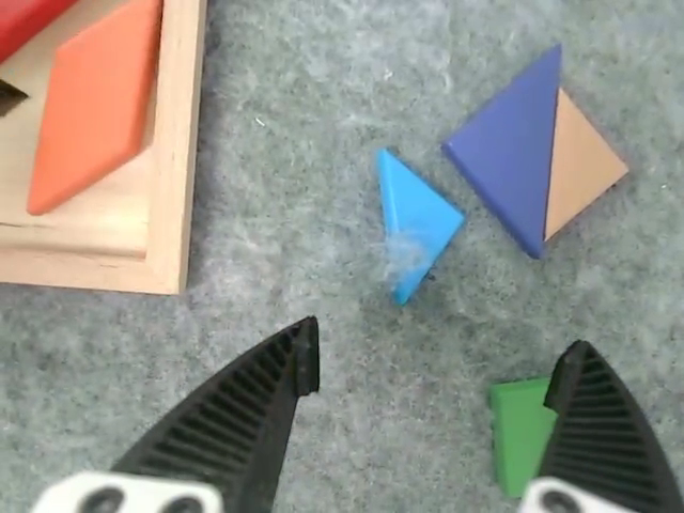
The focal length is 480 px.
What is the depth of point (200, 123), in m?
0.149
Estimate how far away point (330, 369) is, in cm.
15.5
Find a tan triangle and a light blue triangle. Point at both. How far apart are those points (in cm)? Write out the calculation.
Tan triangle: pixel (577, 165), depth ≈ 15.0 cm
Light blue triangle: pixel (416, 223), depth ≈ 14.6 cm
Gap in the image plane ≈ 5.4 cm
Depth gap = 15.0 - 14.6 = 0.4 cm
Total distance = √(gap in the image plane² + depth gap²) = √(5.4² + 0.4²) = 5.4 cm
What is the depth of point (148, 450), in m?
0.081
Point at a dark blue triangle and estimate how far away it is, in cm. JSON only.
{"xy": [513, 160], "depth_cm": 14.9}
